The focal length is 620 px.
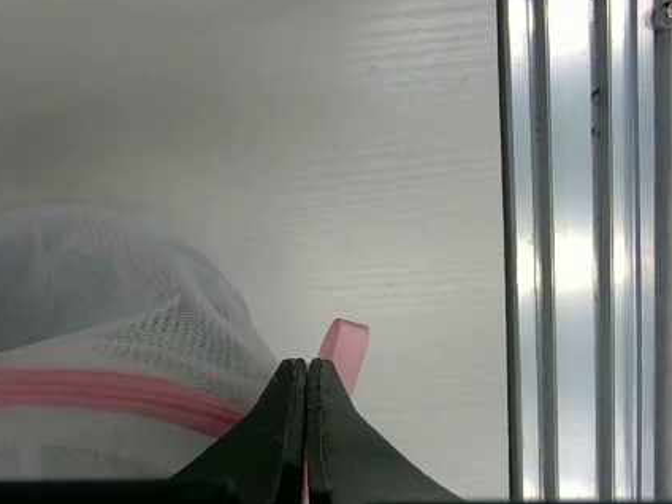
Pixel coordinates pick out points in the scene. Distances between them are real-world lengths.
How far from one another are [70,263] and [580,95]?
0.787 ft

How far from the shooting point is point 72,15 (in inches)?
10.52

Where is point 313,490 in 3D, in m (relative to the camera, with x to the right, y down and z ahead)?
(-0.003, 0.029, 0.073)

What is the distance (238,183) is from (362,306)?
3.18 inches

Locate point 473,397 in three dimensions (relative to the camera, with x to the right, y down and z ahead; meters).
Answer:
(0.067, 0.071, 0.302)

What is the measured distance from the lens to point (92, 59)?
0.269m

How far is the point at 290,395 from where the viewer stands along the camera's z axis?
0.115 m

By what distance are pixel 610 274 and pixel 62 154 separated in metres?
0.262

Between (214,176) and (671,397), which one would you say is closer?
(214,176)

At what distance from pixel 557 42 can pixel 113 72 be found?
0.202m

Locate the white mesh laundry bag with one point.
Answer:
(91, 313)

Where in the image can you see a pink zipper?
[26,392]

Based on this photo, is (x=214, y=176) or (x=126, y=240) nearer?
(x=126, y=240)

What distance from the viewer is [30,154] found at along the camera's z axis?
0.877ft

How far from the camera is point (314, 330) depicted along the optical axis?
0.289 metres

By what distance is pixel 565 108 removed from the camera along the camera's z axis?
300 millimetres

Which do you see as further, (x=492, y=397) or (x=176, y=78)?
(x=492, y=397)

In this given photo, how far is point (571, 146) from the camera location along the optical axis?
302mm

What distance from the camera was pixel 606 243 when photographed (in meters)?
0.306
